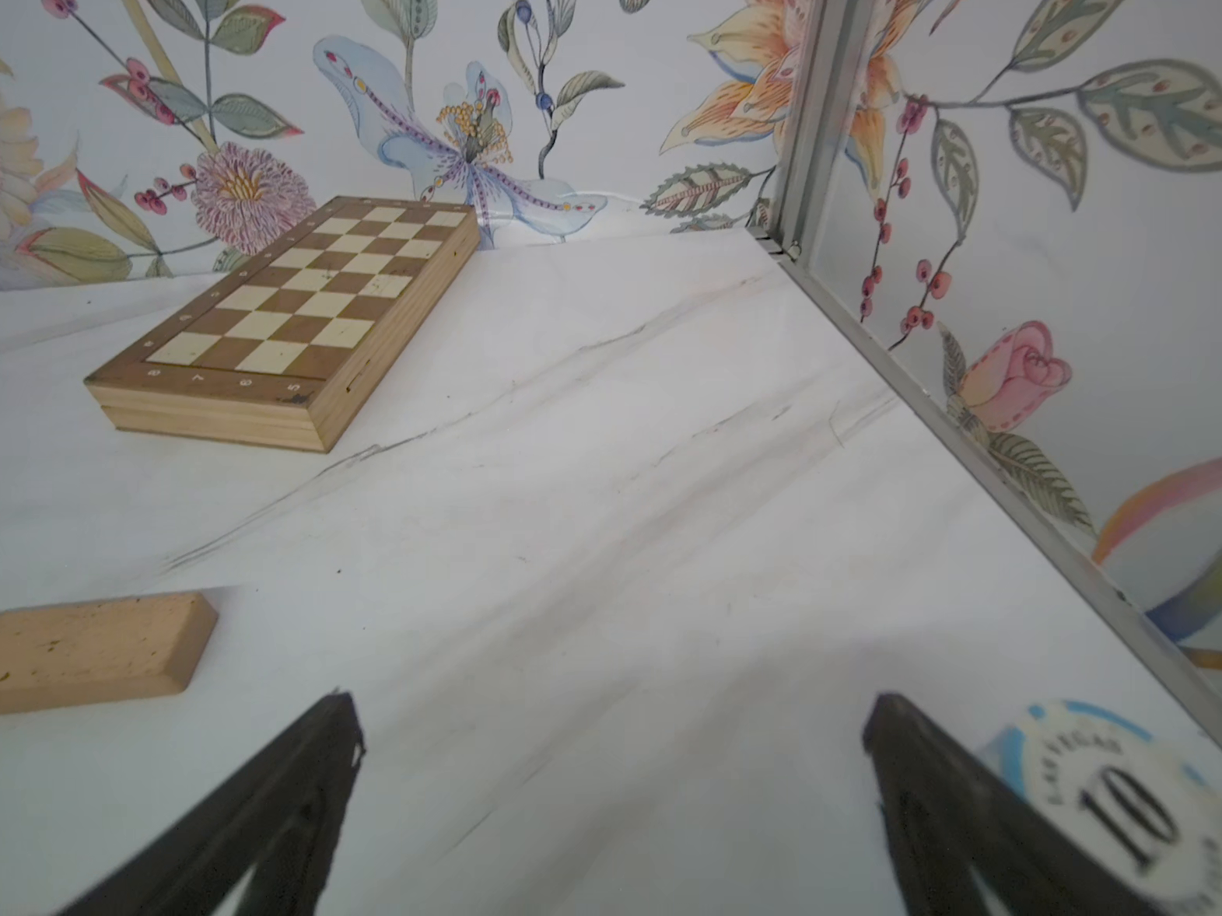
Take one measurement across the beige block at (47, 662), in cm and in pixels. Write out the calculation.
Actual size ~ 3.4 cm
Endpoints: (41, 606), (53, 708)
Size in pixels = sqrt((53 - 41)**2 + (708 - 606)**2) = 103 px
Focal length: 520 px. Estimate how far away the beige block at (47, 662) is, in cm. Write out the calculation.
Depth = focal length * actual size / size in pixels = 520 * 3.4 / 103 = 17.2 cm
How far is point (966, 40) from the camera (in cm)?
31.6
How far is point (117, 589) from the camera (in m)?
0.21
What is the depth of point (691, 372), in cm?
31.4
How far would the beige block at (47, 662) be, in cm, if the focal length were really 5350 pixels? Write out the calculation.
Depth = focal length * actual size / size in pixels = 5350 * 3.4 / 103 = 176.6 cm
